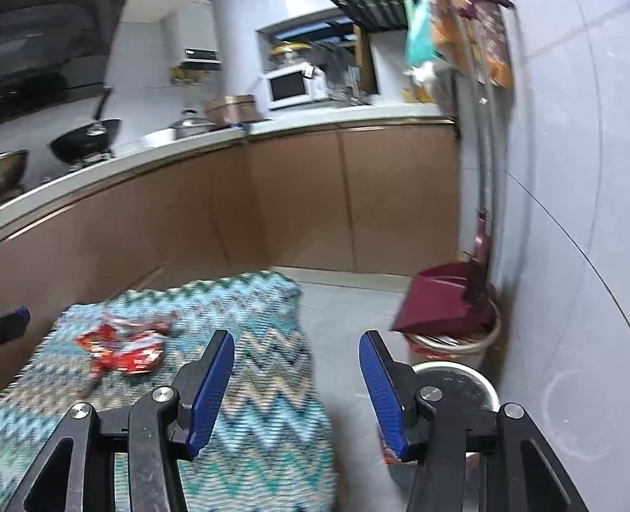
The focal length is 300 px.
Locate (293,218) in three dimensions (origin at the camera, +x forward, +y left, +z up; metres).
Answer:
(1.368, 0.099, 0.173)

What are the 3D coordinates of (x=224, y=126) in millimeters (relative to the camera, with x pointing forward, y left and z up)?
(1515, 509, 745)

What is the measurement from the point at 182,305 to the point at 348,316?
0.797 meters

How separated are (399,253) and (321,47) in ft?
3.522

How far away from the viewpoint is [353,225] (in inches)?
49.64

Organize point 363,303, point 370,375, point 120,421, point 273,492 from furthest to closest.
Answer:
point 363,303
point 273,492
point 370,375
point 120,421

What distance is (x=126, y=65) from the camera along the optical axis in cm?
110.1

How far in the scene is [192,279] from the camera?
3.433 ft

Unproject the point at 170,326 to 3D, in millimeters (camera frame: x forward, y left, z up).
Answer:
(477, 259, -128)

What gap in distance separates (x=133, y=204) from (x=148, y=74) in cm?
106.2

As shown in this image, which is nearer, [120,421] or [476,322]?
[120,421]

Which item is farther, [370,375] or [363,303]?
[363,303]

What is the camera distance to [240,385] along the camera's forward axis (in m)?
0.363

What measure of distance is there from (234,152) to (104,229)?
68.9 centimetres

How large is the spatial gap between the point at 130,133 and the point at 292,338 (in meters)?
1.442

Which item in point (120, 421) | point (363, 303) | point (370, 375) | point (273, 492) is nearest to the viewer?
point (120, 421)

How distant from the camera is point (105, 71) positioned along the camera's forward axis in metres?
0.911

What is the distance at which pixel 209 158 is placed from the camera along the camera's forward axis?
1076 millimetres

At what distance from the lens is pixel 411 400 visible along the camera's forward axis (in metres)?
0.076

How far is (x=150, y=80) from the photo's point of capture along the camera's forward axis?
1.271 m

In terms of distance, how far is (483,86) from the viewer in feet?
1.523

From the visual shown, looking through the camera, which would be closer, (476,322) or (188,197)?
(476,322)

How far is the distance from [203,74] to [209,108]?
13.20 inches
